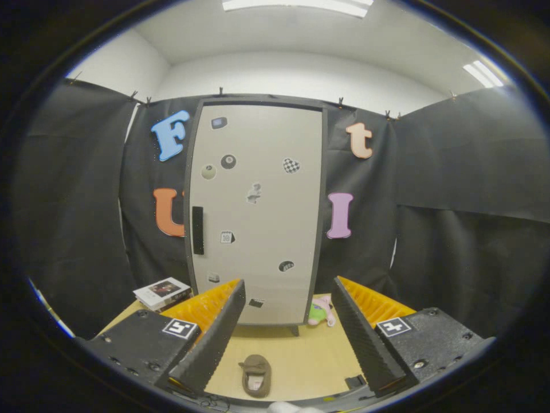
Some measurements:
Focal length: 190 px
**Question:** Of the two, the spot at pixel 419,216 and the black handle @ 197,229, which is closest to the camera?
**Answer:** The black handle @ 197,229.

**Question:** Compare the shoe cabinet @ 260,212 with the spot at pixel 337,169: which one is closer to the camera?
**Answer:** The shoe cabinet @ 260,212.

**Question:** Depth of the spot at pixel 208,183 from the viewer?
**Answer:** 48.1 cm.

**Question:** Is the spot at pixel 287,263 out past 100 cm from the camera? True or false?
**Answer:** False.

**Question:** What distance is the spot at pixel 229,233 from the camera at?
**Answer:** 49.8 cm.

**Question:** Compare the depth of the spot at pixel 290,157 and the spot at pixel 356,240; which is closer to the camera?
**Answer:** The spot at pixel 290,157.

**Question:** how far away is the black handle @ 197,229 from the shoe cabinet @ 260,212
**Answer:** 18.3 cm.

